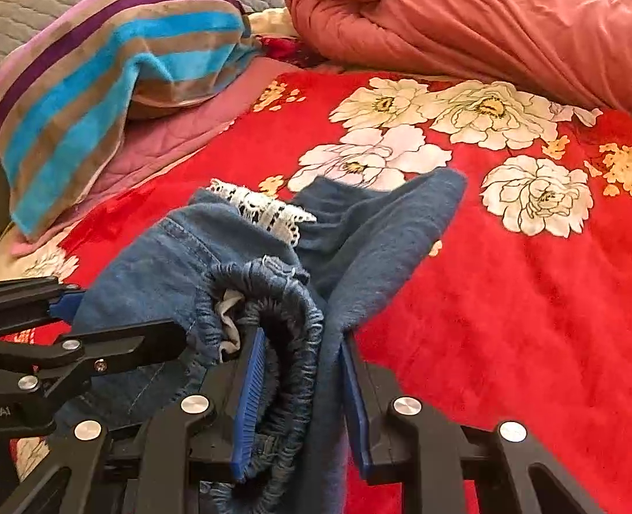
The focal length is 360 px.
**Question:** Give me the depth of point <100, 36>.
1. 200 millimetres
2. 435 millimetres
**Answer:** 2

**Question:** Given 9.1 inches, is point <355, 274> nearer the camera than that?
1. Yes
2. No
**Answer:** 1

